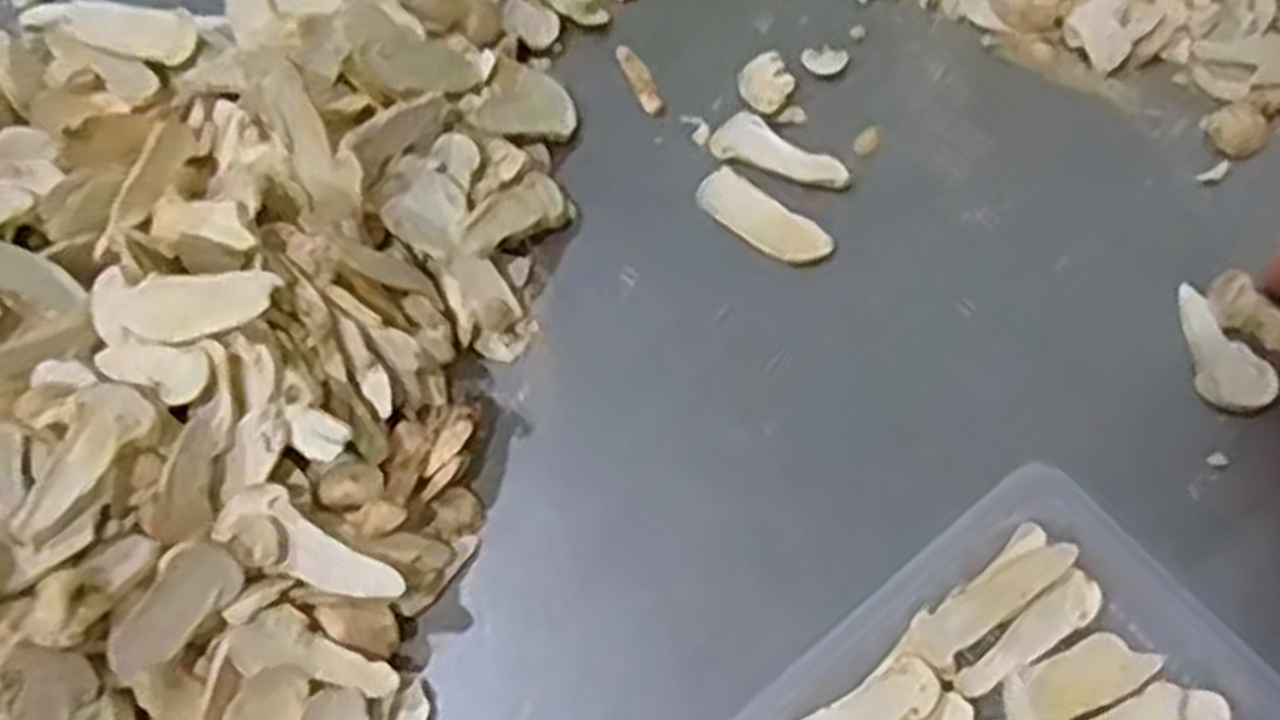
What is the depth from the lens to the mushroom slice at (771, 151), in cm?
48.2
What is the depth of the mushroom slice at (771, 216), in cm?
47.1
